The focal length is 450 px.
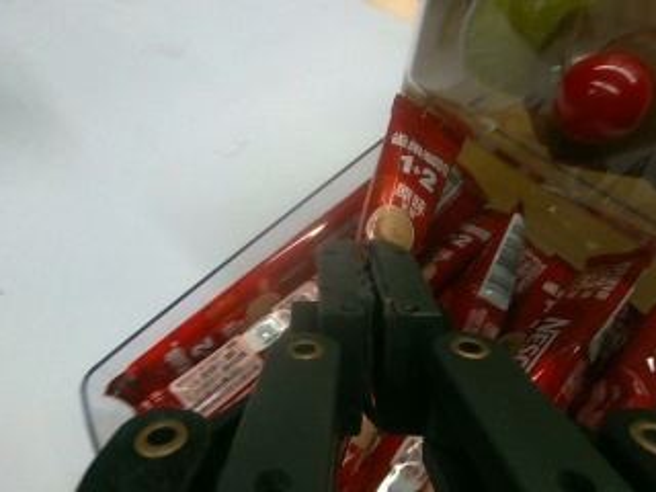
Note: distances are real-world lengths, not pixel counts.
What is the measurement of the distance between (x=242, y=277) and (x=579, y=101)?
10.2 centimetres

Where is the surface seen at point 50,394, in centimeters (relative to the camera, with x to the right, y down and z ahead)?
(-11.3, 6.1, 17.8)

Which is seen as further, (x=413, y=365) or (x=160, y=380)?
(x=160, y=380)

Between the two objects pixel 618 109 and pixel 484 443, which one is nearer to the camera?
pixel 484 443

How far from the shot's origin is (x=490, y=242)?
152mm

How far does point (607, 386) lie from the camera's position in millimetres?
129

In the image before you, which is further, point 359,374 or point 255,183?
point 255,183

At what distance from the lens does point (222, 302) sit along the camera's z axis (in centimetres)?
13.9

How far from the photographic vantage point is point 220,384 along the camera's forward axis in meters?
0.133

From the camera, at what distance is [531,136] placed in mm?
125

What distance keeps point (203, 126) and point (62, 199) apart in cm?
9.6

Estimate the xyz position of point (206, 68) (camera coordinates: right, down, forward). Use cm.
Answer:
(-9.0, -13.1, 32.6)

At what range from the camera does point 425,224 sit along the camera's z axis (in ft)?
0.443

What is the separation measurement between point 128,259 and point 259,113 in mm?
134

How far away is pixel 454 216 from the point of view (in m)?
0.169

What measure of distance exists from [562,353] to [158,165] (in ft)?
0.750

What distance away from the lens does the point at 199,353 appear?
0.137 meters
